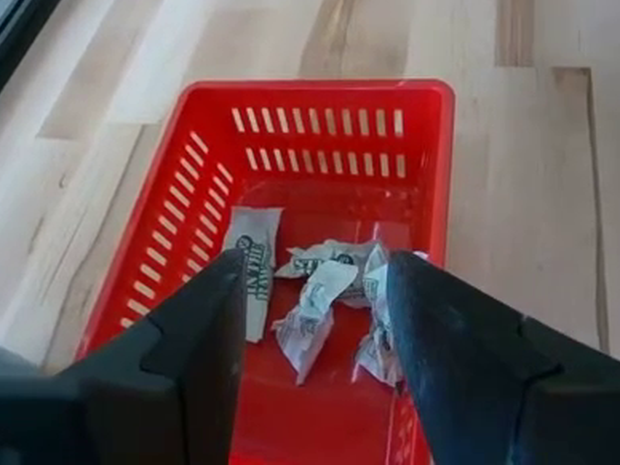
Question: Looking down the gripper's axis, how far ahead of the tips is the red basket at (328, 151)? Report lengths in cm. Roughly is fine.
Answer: Roughly 13 centimetres.

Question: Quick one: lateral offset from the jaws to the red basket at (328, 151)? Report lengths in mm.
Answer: Close to 15 millimetres to the right.

